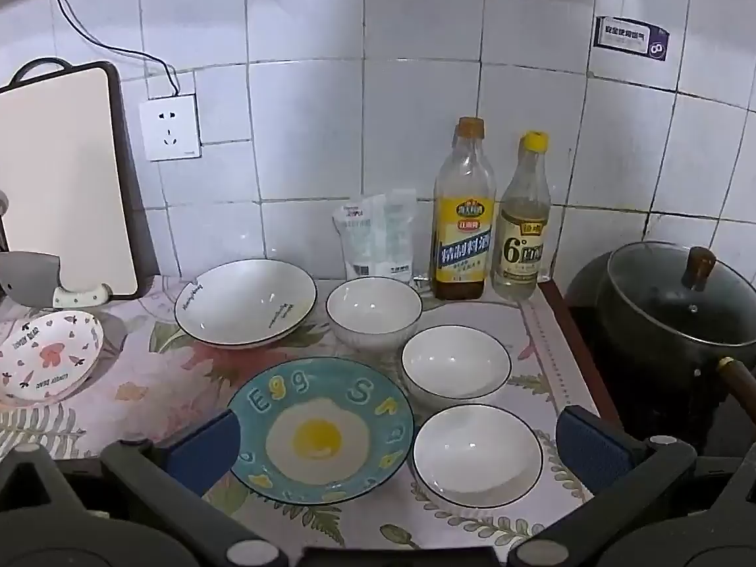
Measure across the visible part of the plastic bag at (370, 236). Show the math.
Actual span ≈ 10.2 cm
Edges: (340, 236), (412, 236)
Span in pixels = 412 - 340 = 72 px
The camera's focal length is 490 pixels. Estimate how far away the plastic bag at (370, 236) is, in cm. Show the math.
Distance = focal length * actual span / span in pixels = 490 * 10.2 / 72 = 69.4 cm
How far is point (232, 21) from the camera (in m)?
0.54
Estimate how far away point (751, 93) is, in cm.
58.7
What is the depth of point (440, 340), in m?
0.57
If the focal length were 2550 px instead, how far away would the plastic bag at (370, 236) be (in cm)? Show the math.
Distance = focal length * actual span / span in pixels = 2550 * 10.2 / 72 = 361.2 cm
